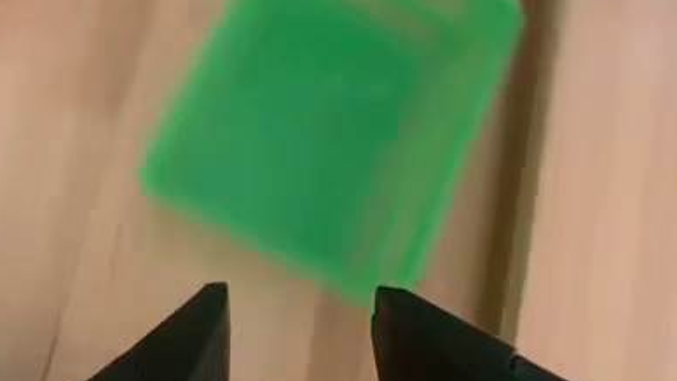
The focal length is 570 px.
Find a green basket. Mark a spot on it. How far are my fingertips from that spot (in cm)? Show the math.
Where the fingertips would meet: at (310, 303), depth ≈ 10.9 cm
Green basket: at (321, 124), depth ≈ 28.1 cm
Forward = object depth - fingertip depth = 28.1 - 10.9 = 17.2 cm
Right of the fingertips ≈ 2.2 cm
Down from the fingertips ≈ -5.9 cm
Total distance = sqrt(forward^2 + right^2 + down^2) = sqrt(17.2^2 + 2.2^2 + (-5.9)^2) = 18.3 cm
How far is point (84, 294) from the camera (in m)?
0.247
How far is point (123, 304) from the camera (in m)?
0.251
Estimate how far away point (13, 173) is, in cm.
24.4
